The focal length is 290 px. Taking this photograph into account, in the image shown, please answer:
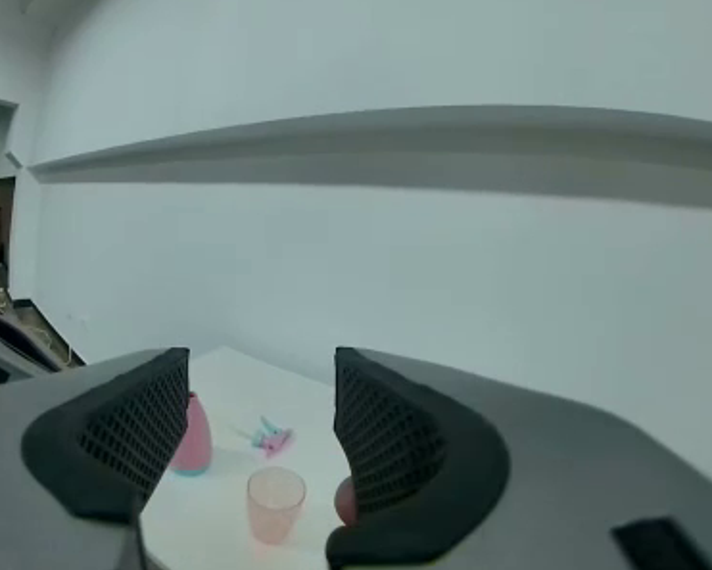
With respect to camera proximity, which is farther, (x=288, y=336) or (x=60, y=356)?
(x=60, y=356)

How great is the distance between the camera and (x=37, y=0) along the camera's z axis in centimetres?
77.9

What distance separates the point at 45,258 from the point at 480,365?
322.1 centimetres

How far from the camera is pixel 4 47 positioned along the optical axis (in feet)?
2.725

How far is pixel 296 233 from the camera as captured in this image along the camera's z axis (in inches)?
34.58

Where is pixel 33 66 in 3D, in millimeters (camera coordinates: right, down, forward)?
(-3249, -2156, 1219)

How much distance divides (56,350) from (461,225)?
9.038ft

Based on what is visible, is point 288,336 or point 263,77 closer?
point 263,77

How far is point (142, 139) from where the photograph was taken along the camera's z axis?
86.3 centimetres

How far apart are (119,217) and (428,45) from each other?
1602 millimetres

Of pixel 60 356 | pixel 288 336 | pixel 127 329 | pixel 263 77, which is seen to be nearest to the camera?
pixel 263 77

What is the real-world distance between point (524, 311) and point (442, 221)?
29.6 centimetres

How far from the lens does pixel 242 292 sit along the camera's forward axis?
0.966 m

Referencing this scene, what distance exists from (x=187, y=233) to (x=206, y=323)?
376mm

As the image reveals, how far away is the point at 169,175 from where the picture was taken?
1035 millimetres

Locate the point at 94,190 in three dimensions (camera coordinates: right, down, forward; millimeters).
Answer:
(-1618, -524, 1284)

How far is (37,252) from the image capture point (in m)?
1.794

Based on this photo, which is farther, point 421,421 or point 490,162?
point 490,162

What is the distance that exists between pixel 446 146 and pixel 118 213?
62.70 inches

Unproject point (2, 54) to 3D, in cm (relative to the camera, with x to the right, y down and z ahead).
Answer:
(-334.8, -211.5, 85.4)

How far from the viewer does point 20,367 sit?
3.81 inches

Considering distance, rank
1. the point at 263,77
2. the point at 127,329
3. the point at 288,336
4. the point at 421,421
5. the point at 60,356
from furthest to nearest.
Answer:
the point at 60,356 > the point at 127,329 > the point at 288,336 > the point at 263,77 > the point at 421,421

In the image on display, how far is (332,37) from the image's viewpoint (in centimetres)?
60.0
